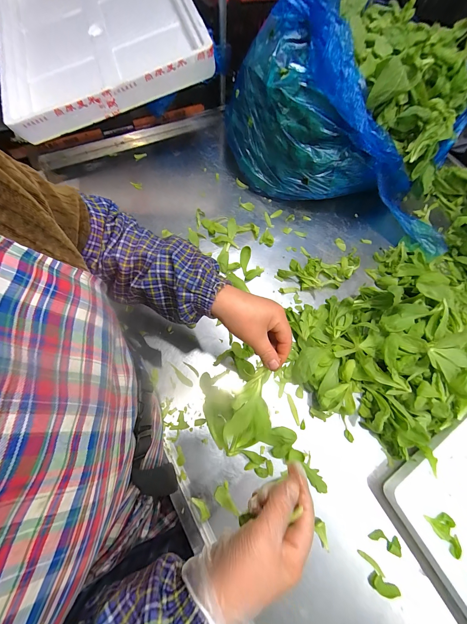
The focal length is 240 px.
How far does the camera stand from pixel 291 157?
0.494 metres

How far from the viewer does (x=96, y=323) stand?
0.214 metres

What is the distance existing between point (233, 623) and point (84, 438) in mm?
188

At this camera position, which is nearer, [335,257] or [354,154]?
[354,154]

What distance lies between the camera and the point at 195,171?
25.49 inches

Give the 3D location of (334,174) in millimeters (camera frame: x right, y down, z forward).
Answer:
(226, -305, 506)

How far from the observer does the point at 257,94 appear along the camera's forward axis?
49.1 centimetres

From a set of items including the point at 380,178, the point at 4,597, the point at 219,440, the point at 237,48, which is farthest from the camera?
the point at 237,48

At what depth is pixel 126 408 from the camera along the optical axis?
9.55 inches

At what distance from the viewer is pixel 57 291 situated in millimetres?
191

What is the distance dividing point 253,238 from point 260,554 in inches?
20.70

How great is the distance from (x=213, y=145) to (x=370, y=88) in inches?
16.28

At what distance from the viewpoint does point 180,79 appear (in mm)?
477

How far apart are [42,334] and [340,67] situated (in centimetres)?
57.5

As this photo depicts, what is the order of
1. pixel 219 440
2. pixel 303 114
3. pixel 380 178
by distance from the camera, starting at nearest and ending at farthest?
1. pixel 219 440
2. pixel 303 114
3. pixel 380 178

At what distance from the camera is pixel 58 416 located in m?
0.157

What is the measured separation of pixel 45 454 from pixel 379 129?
65.6 cm

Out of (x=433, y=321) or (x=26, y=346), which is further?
(x=433, y=321)

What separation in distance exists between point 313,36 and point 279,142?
167mm

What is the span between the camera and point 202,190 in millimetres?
636

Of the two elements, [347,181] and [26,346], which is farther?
[347,181]

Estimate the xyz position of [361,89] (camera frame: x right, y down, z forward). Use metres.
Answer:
(0.234, -0.406, 0.410)

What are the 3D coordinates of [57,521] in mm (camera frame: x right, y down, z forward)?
(-106, 126, 151)
